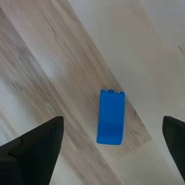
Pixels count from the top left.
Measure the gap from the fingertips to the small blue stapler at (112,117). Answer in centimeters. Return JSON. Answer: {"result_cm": 0.6}
